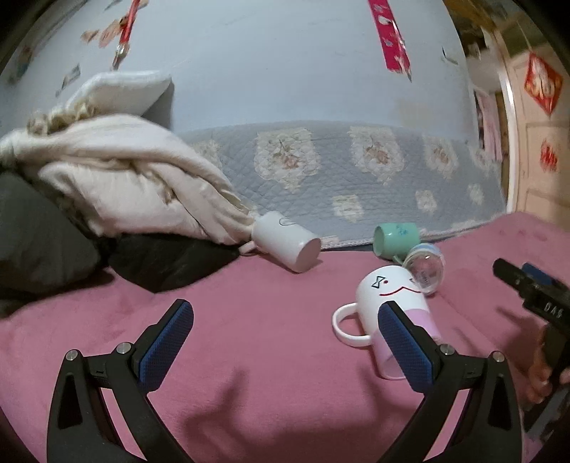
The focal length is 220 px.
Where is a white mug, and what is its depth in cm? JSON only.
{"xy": [276, 235], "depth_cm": 38.7}
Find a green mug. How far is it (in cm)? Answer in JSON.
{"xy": [394, 240], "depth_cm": 42.6}
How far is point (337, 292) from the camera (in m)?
0.32
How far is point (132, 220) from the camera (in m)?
0.28
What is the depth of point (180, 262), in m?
0.34
